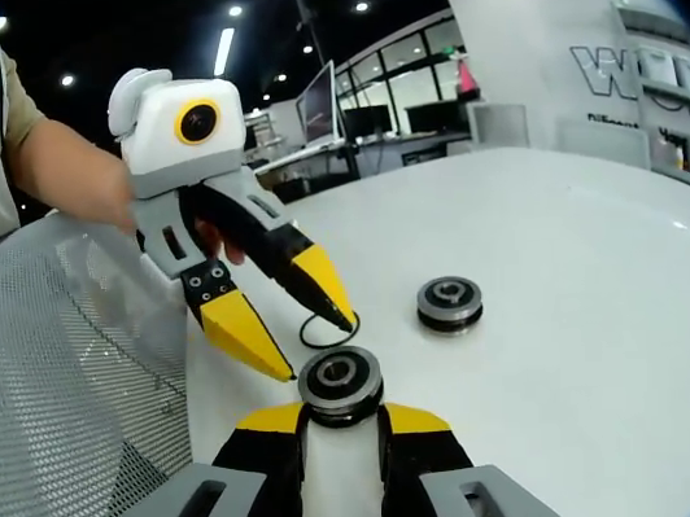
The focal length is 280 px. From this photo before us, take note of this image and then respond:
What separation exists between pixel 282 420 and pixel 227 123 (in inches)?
6.01

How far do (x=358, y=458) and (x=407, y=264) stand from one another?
0.589 feet

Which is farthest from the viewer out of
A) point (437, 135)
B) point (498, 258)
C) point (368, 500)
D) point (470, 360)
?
point (437, 135)

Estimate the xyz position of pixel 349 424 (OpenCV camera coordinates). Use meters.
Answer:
(0.002, 0.078, 0.112)

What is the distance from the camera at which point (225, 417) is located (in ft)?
0.421

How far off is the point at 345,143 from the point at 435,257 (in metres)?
0.623

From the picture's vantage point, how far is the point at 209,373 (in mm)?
165

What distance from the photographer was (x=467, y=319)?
14.8 centimetres

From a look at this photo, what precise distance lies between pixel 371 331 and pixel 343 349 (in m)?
0.042

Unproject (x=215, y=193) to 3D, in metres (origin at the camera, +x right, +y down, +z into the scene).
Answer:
(-0.081, -0.041, 0.156)

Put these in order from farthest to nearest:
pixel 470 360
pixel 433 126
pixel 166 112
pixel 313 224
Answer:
pixel 433 126
pixel 313 224
pixel 470 360
pixel 166 112

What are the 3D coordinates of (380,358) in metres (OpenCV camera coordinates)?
(0.021, 0.059, 0.153)

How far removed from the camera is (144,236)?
0.118m

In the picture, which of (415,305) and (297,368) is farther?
(415,305)

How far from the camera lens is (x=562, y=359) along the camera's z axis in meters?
0.109

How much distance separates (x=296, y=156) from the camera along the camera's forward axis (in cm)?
67.8

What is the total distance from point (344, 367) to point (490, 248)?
19.2 cm

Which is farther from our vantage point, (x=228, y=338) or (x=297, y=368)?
(x=297, y=368)

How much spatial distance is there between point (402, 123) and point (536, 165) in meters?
3.506

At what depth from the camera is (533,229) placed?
0.838ft

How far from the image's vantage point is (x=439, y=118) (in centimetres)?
278.1

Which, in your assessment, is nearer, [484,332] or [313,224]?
[484,332]

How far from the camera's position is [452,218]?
1.098 feet
